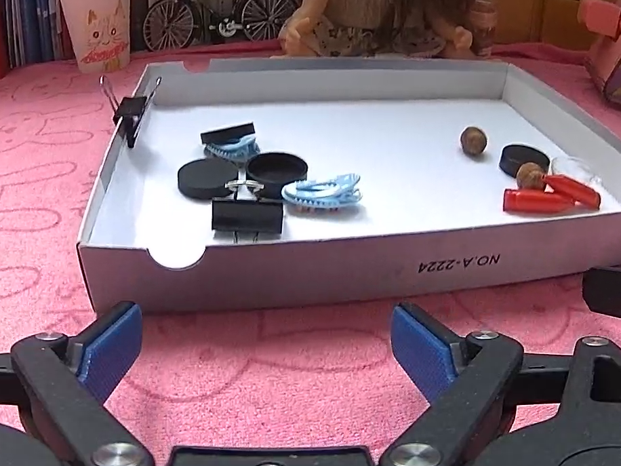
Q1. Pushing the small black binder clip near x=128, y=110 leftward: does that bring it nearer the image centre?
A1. No.

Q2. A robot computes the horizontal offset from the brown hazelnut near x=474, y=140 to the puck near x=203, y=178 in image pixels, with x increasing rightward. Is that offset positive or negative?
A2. Negative.

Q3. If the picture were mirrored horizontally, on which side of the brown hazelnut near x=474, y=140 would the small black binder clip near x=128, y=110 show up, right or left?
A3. Right.

